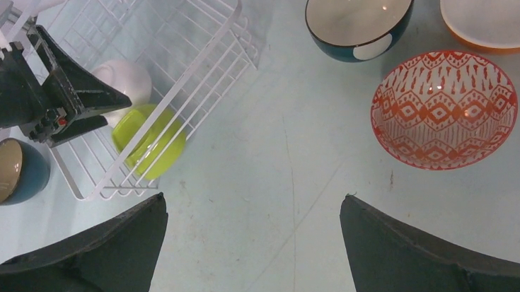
**Question:** Along the direction of approach, how far does the dark blue bowl located at column 344, row 35 lie ahead of the tips (cm)? Digits only.
**Answer:** 28.3

**Question:** How far must the jaws travel forward to reach the level of the lime green bowl located at column 131, row 122 (cm)? Digits only.
**Answer:** 22.9

**Question:** How much lateral travel brings the tool tip in line with the lime green bowl located at column 131, row 122 (cm)? Digits only. Count right as positive.
**Answer:** -16.9

**Question:** The distance from the gripper fingertips to the red-and-white patterned bowl located at column 443, row 112 is what (cm)? Digits only.
**Answer:** 26.5

**Question:** Estimate the left/right move needed to align the gripper with the dark blue bowl located at column 344, row 35. (Unit: cm) Digits only. Count right as positive.
**Answer:** 11.2

